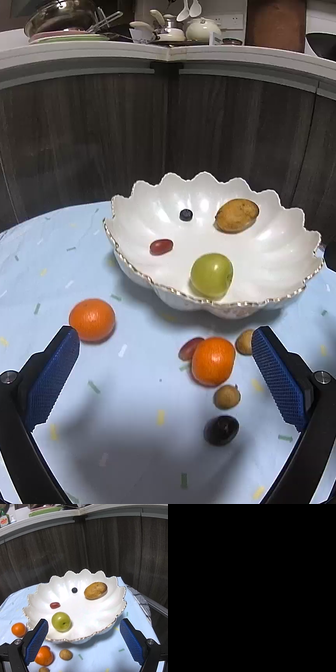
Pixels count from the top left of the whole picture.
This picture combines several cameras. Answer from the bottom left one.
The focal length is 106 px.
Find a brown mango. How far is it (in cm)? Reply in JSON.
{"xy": [95, 590], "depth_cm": 32.7}
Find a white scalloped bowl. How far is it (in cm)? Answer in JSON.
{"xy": [41, 596], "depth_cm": 33.9}
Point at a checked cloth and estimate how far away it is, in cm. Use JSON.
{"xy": [142, 603], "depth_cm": 30.5}
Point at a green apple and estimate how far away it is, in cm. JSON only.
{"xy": [61, 621], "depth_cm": 24.0}
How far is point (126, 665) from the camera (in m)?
0.16
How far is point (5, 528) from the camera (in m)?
0.33
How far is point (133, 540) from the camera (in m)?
0.33
